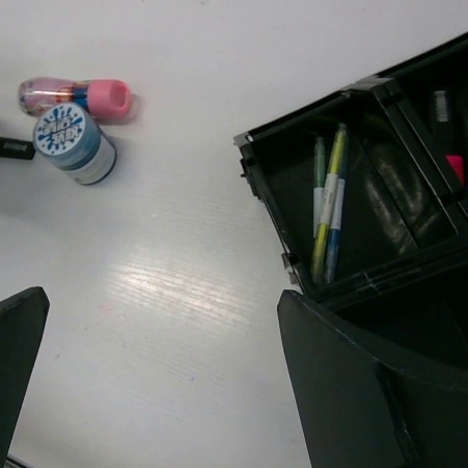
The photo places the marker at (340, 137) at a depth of 380 millimetres.
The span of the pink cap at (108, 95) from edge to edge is 49 millimetres.
